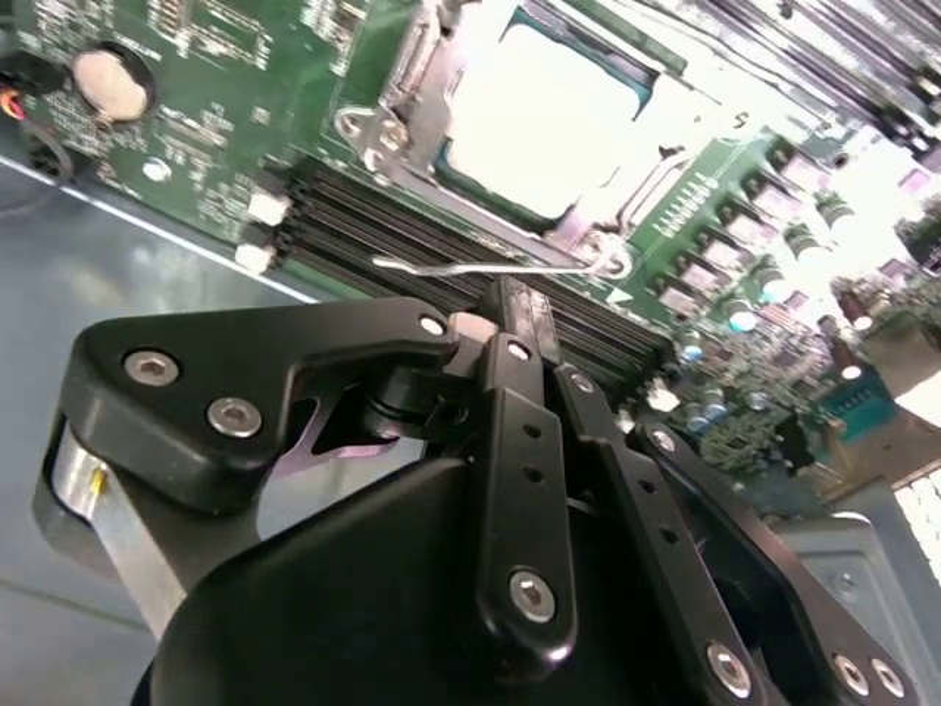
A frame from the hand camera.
The cpu sits sixteen centimetres from the camera.
The estimated width of the cpu is five centimetres.
